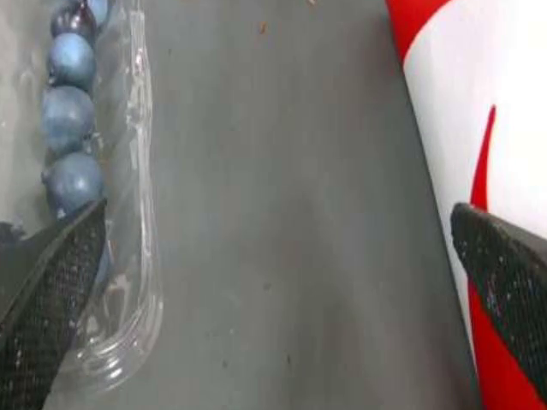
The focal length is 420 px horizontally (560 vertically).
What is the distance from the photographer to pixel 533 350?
9.4cm

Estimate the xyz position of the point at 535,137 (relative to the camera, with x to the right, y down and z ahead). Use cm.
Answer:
(8.9, -1.7, 14.8)

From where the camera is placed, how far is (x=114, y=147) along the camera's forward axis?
6.85 inches

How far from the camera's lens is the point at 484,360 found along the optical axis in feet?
0.534

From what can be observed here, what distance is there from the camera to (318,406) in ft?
0.473

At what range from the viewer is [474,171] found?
6.94 inches

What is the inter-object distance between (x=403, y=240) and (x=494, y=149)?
0.166 ft

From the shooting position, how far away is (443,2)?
0.722 ft

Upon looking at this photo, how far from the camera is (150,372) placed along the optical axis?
5.19 inches

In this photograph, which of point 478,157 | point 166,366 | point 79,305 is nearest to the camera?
point 79,305

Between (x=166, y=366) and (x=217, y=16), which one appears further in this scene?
(x=217, y=16)

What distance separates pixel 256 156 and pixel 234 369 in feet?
0.266

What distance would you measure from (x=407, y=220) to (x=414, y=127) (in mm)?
63

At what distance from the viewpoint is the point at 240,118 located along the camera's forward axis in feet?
0.676

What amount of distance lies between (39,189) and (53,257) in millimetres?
78

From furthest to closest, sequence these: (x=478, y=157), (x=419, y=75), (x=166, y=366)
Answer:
(x=419, y=75) > (x=478, y=157) > (x=166, y=366)

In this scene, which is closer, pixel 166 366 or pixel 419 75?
pixel 166 366

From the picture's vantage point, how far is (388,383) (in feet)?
0.517

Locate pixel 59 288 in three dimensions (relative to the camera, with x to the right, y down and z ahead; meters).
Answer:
(-0.049, 0.014, 0.091)

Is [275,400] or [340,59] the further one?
[340,59]

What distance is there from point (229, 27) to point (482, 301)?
181 mm

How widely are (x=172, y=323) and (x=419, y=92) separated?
0.166 meters

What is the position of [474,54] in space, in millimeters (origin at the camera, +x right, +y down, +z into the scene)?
(86, -49, 185)
